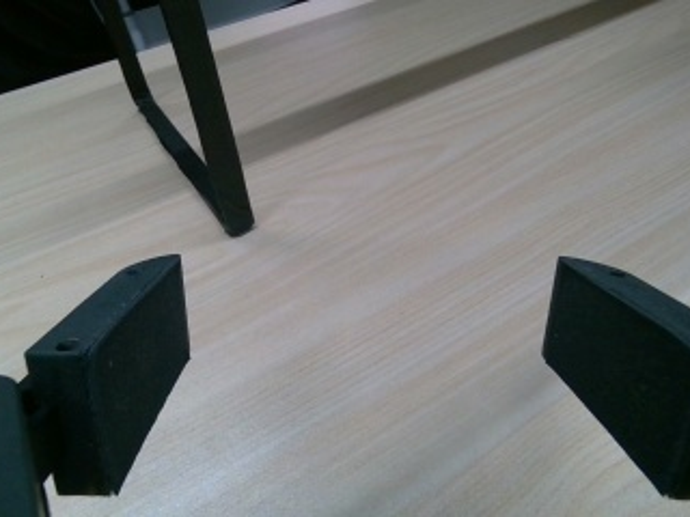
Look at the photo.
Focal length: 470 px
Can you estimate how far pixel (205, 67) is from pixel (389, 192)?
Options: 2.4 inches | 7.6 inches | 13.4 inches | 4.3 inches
4.3 inches
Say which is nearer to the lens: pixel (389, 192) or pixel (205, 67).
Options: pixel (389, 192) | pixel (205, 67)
pixel (205, 67)
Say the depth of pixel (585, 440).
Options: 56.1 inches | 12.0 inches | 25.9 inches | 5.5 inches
5.5 inches
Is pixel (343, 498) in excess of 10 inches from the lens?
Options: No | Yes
No
